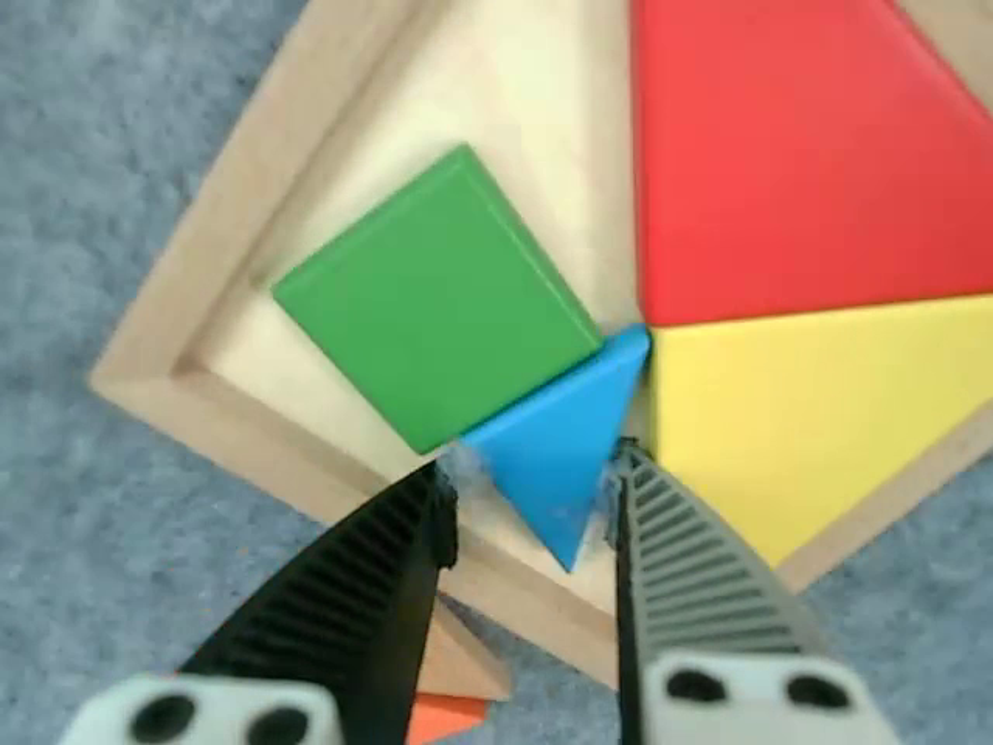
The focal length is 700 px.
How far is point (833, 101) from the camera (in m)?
0.089
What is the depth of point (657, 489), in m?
0.107
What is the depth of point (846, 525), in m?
0.120
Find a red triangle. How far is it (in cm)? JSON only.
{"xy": [815, 154], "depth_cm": 9.2}
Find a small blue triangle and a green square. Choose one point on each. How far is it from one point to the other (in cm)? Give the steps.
Small blue triangle: pixel (546, 446), depth ≈ 11.3 cm
Green square: pixel (439, 306), depth ≈ 10.3 cm
Offset across the image ≈ 2.7 cm
Depth offset = 11.3 − 10.3 = 1.0 cm
Straight-line distance = √(offset across the image² + depth offset²) = √(2.7² + 1.0²) = 2.9 cm
